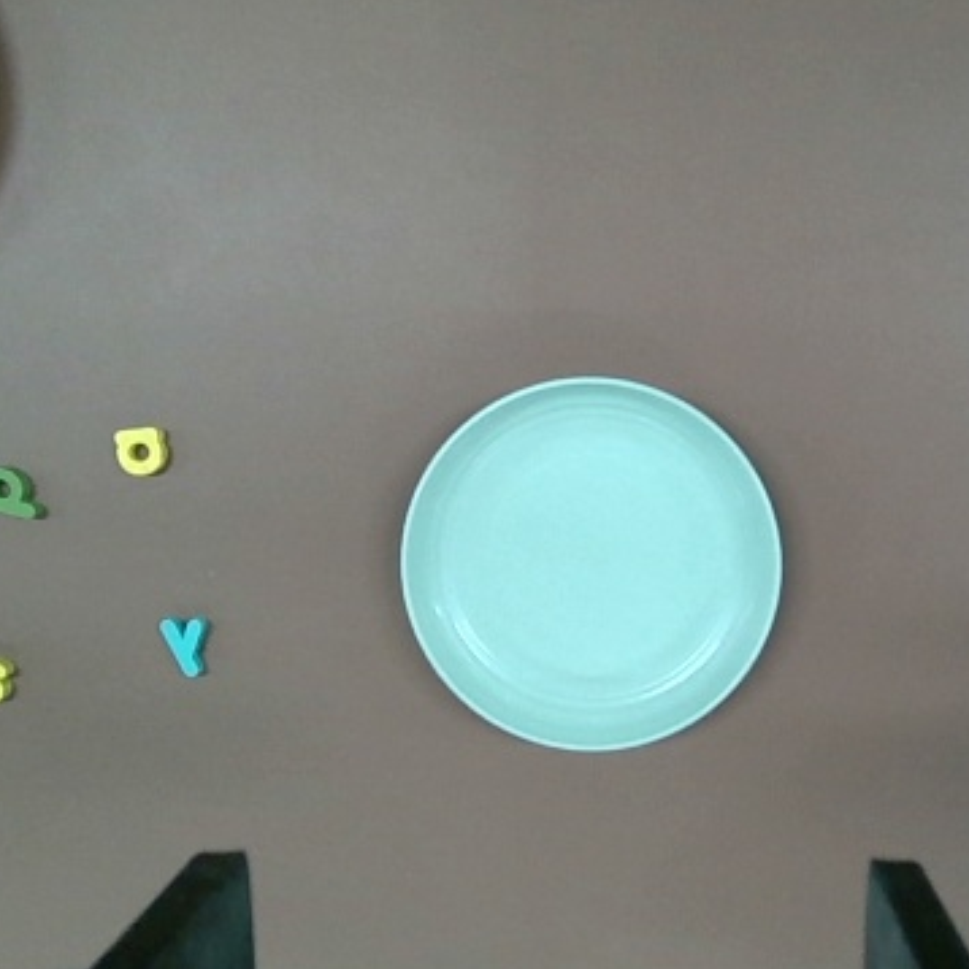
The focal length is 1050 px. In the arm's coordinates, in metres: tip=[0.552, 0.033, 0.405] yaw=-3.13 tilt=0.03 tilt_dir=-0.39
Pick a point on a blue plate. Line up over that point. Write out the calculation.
Blue plate: pixel (591, 539)
Spot straight below the gripper: (632, 535)
Gap right in the picture ≈ -0.023 m
Gap up in the picture ≈ -0.003 m
Picture right, in the arm's axes = (cos(yaw), sin(yaw)) = (cos(-3.13), sin(-3.13)) = (-1.000, -0.012)
Picture up, in the arm's axes = (-sin(yaw), cos(yaw)) = (0.012, -1.000)
Move = gap right × picture right + gap up × picture up = -0.023 × (-1.000, -0.012) + (-0.003) × (0.012, -1.000) = (0.023, 0.003) m
Target = tip + move = (0.552, 0.033) + (0.023, 0.003) = (0.575, 0.036) m
Distance to move = √(0.023² + 0.003²) = 0.023 m
Lined up already (within 0.02 m)? 0.023 ≥ 0.02, so no
